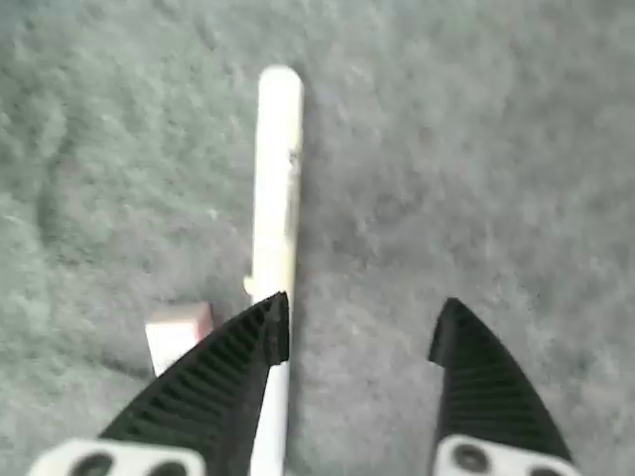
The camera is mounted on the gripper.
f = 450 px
<question>depth from camera for the surface at [555, 381]
(in centimetres) Digits only.</question>
<answer>15.7</answer>
<question>From this vantage point, how far off is the surface at [244, 93] in centimetres? Digits only.</question>
<answer>12.8</answer>
<question>Where along the depth axis is the surface at [65, 425], counting from the camera in centimetres? Digits only.</question>
<answer>15.7</answer>
<question>How far does the camera sit from the white pen @ [279, 169] in centimetres? Digits only.</question>
<answer>12.8</answer>
<question>Tell me how far it is between the pink eraser @ [177, 334] and the surface at [376, 72]. (in centimetres) Digits only.</question>
<answer>9.6</answer>
